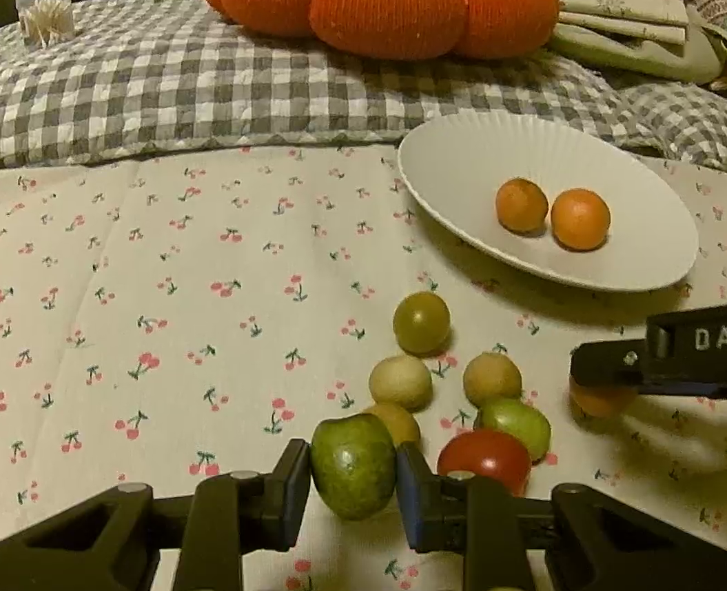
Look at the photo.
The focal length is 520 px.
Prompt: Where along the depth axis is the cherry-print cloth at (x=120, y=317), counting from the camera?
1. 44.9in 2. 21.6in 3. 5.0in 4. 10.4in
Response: 4

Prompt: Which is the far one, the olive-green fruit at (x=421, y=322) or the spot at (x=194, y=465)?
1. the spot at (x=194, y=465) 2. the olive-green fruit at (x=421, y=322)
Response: 2

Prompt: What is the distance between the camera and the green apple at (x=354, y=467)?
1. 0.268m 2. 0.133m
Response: 2

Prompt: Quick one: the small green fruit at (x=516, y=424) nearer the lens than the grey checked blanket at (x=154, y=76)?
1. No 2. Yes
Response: 2

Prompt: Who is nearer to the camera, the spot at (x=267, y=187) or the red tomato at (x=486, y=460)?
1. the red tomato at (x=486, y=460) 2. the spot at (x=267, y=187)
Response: 1

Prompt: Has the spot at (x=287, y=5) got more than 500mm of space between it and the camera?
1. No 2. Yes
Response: 1

